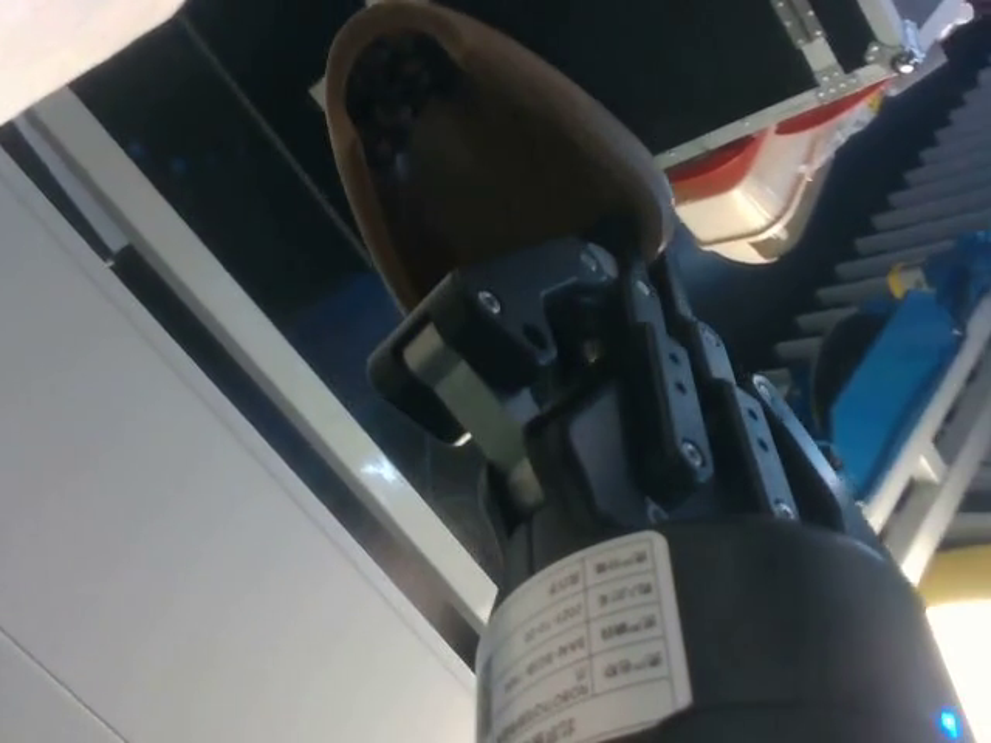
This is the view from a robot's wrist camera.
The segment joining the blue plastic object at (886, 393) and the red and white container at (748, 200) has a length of 0.643m.
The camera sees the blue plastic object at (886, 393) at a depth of 2.191m.
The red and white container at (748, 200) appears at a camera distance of 1.868m.
